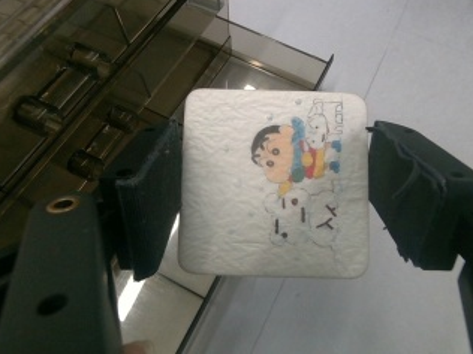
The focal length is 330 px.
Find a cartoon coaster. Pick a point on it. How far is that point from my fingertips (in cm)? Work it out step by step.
Where the fingertips would meet: pixel (267, 160), depth ≈ 10.8 cm
Cartoon coaster: pixel (273, 215), depth ≈ 8.9 cm
Ahead = object depth - fingertip depth = 8.9 - 10.8 = -1.9 cm
Right of the fingertips ≈ 0.1 cm
Down from the fingertips ≈ 1.6 cm
Total distance = √(ahead² + right² + down²) = √((-1.9)² + 0.1² + 1.6²) = 2.5 cm
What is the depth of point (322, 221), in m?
0.089
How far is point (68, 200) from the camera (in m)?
0.069
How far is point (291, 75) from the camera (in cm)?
21.7
